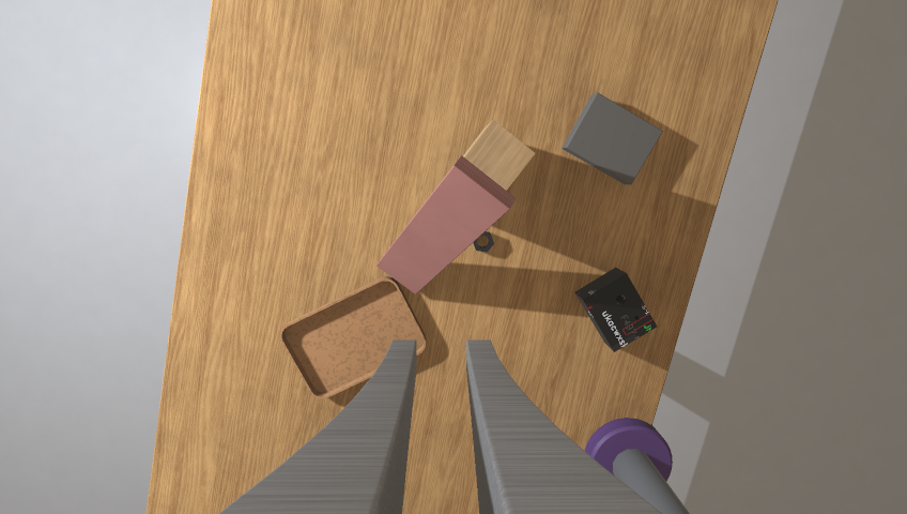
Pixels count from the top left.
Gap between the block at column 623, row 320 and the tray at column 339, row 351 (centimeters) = 16 cm
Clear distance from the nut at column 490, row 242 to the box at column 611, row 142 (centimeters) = 11 cm
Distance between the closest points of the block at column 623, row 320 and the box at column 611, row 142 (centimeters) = 8 cm
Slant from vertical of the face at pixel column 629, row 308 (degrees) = 89 degrees
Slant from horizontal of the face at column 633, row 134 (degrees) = 0 degrees
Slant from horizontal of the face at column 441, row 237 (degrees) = 50 degrees
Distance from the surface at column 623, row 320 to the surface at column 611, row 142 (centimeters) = 17 cm
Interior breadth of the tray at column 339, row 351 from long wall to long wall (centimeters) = 8 cm
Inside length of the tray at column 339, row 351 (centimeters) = 13 cm
